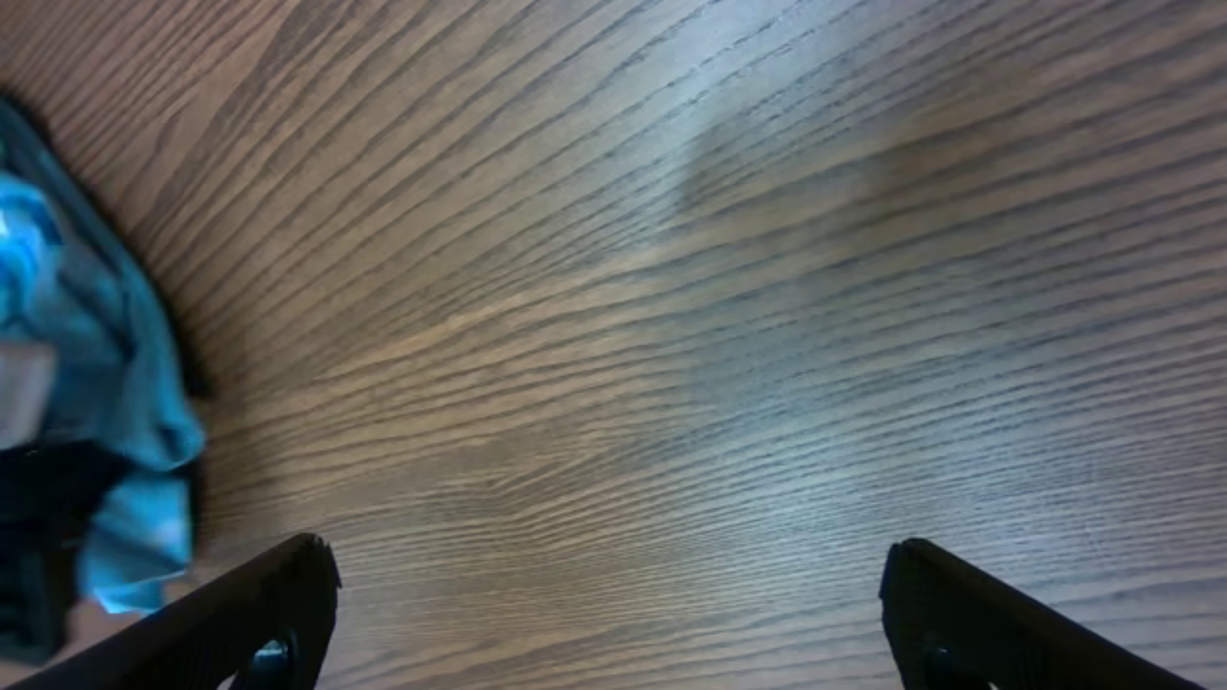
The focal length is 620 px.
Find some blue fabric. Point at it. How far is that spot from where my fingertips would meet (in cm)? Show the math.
Where the fingertips would meet: at (606, 571), depth ≈ 9.5 cm
Blue fabric: at (79, 299), depth ≈ 27.1 cm
Forward = object depth - fingertip depth = 27.1 - 9.5 = 17.6 cm
Right of the fingertips ≈ -23.3 cm
Down from the fingertips ≈ -5.4 cm
Straight-line distance = √(forward² + right² + down²) = √(17.6² + (-23.3)² + (-5.4)²) = 29.7 cm
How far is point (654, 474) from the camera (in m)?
0.245
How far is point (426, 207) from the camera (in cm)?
22.8
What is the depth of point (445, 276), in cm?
23.8
